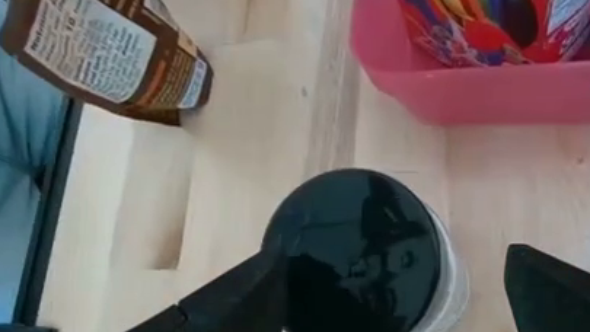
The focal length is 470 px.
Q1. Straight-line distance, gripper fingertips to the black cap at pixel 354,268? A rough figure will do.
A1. The black cap at pixel 354,268 is 1 cm away.

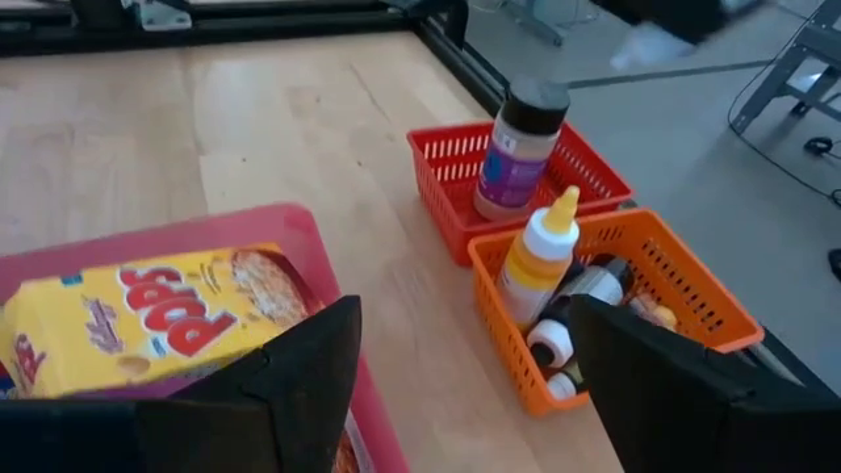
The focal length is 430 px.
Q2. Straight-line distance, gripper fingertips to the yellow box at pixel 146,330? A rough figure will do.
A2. The yellow box at pixel 146,330 is 15 cm away.

